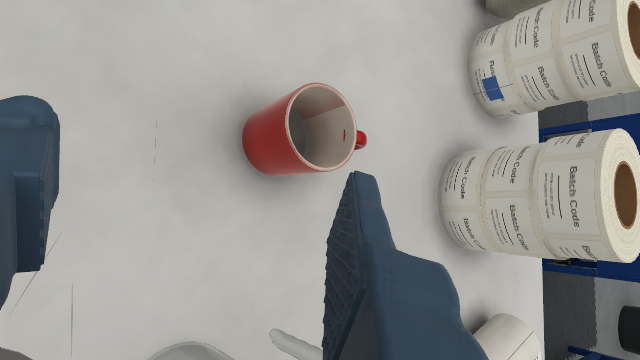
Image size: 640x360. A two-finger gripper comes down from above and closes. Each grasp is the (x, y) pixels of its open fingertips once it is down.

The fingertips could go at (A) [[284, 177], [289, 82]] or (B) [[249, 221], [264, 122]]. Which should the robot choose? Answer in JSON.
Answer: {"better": "A", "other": "finger_hits_object"}

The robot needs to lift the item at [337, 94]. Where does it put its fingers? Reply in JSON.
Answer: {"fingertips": [[290, 86], [317, 178]]}

